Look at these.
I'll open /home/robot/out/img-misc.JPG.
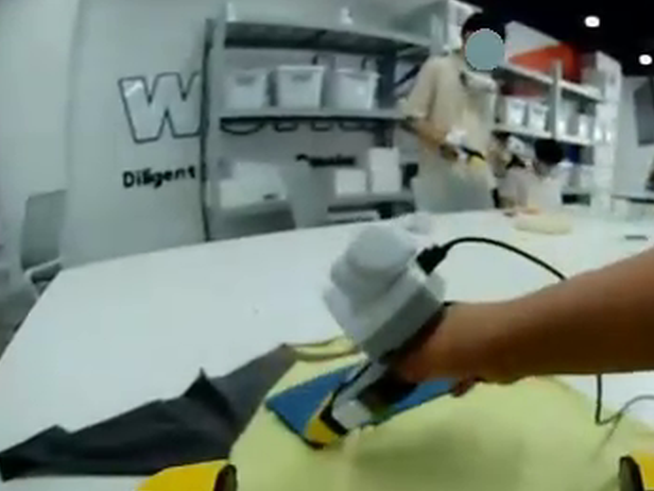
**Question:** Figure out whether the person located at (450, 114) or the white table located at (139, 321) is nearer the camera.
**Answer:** The white table

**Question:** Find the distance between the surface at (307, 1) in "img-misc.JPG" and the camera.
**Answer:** Approximately 2.71 meters

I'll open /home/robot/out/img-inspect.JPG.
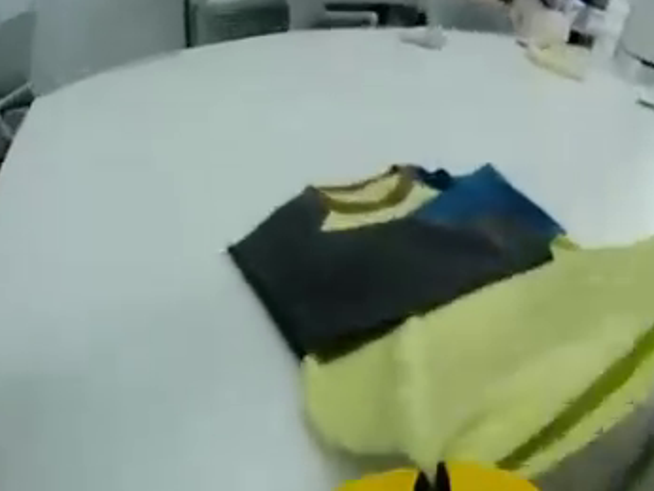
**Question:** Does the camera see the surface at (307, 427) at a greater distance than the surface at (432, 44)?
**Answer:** No

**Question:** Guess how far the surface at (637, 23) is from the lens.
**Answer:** Approximately 3.43 meters

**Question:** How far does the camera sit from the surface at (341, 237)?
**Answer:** Approximately 0.41 meters

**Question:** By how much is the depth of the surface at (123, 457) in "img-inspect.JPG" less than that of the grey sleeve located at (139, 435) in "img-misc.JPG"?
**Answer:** 0.09 meters

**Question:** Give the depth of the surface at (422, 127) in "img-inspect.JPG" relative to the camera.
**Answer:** Approximately 0.62 meters

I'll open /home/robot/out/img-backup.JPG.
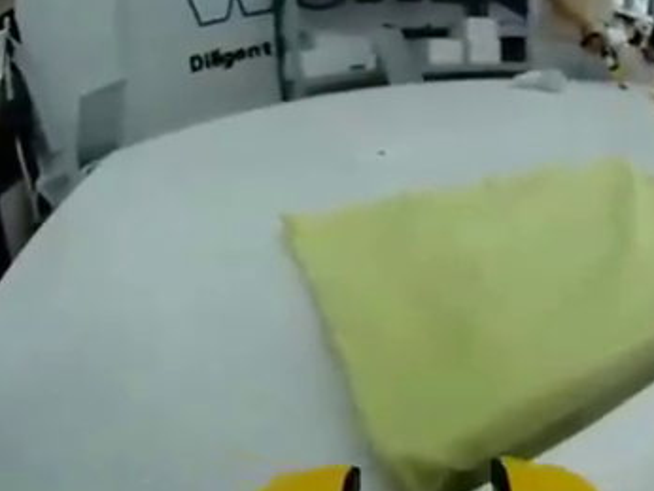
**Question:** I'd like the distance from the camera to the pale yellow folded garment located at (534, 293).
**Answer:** Approximately 0.19 meters

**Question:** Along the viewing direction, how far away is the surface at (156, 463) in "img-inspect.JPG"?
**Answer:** Approximately 0.24 meters

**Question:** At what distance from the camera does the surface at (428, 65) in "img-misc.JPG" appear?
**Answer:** Approximately 1.73 meters

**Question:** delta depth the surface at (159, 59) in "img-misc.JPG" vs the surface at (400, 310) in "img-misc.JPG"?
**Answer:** Approximately 2.13 meters

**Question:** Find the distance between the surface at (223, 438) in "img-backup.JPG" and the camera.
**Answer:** Approximately 0.15 meters

